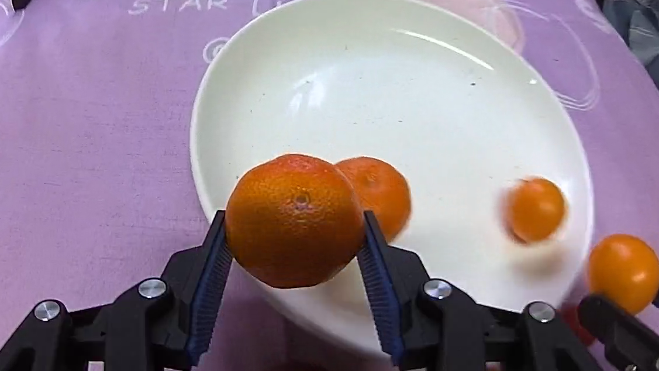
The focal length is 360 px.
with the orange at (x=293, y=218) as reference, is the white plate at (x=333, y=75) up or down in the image up
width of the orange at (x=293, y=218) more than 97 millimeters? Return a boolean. false
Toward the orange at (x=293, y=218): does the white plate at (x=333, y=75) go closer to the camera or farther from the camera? closer
